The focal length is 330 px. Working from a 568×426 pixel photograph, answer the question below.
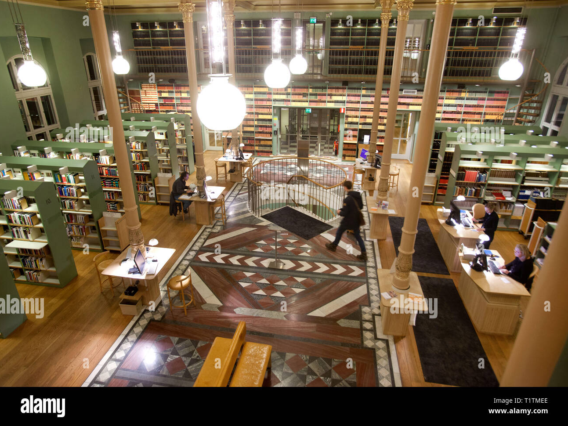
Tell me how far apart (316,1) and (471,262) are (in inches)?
392

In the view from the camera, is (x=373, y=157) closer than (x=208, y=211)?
No

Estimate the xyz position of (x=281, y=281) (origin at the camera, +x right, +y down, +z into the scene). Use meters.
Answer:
(-0.05, 1.37, 6.62)

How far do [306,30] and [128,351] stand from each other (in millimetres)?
12932

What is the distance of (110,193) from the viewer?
8.82 metres

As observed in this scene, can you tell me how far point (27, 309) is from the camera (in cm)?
586

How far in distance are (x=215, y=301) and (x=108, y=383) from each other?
6.68 feet

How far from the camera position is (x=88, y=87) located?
523 inches

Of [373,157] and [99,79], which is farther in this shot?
[99,79]

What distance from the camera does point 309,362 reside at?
4839mm

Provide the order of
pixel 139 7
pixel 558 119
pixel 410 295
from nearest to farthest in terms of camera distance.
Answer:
pixel 410 295
pixel 558 119
pixel 139 7

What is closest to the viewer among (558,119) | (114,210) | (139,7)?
(114,210)

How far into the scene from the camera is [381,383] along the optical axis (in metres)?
4.52

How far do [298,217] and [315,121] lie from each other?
772 cm

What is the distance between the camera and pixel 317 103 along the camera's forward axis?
13.8 m

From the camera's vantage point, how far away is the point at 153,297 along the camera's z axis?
19.6 feet

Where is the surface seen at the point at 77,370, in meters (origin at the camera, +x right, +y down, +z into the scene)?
(-2.92, 2.23, 4.69)

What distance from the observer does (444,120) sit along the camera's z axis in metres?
13.4

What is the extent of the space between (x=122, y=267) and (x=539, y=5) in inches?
605

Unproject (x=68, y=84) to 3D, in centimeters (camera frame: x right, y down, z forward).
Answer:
(-786, -467, 1209)

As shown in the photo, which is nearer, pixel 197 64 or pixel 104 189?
pixel 104 189

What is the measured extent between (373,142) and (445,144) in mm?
2138

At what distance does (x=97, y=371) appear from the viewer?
4678 millimetres
